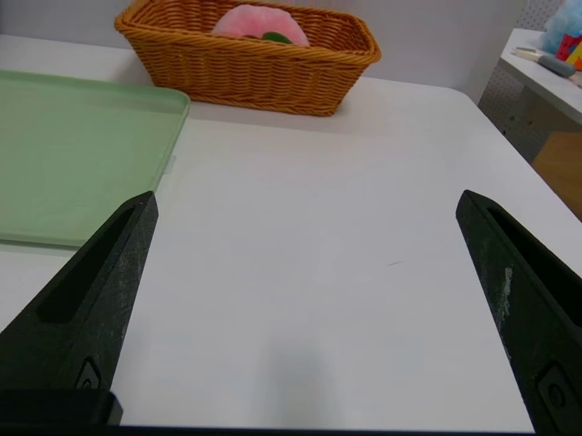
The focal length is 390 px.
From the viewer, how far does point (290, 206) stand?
34.5 centimetres

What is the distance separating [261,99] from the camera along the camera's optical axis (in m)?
0.467

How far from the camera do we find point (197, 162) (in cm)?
37.6

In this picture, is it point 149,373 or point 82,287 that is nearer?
point 82,287

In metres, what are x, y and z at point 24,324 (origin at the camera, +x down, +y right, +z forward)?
(0.019, -0.048, 0.068)

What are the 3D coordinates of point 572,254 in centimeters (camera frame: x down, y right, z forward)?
(3.1, 24.4, 35.1)

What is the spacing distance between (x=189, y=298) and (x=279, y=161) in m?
0.187

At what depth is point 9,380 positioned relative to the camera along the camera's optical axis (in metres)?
0.058

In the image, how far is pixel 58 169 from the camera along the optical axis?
1.093 feet

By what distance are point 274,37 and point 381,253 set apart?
25.8 centimetres

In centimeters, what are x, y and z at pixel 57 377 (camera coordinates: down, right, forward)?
(2.5, -3.7, 6.0)

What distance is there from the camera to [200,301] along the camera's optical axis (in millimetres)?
254

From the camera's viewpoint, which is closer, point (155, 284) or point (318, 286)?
point (155, 284)

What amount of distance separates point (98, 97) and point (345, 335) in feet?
1.271

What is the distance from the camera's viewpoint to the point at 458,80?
24.80 inches

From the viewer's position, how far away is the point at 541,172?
197.0 centimetres

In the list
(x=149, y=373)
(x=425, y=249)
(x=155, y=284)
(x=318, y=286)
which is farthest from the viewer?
(x=425, y=249)

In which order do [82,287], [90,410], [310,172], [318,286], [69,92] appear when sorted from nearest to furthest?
[90,410], [82,287], [318,286], [310,172], [69,92]

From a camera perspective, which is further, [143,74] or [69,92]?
[143,74]

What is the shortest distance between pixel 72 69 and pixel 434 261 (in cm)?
49.4

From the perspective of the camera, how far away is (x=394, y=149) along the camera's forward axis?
17.76 inches

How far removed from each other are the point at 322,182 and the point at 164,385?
0.234m

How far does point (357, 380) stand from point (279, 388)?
4.6 cm
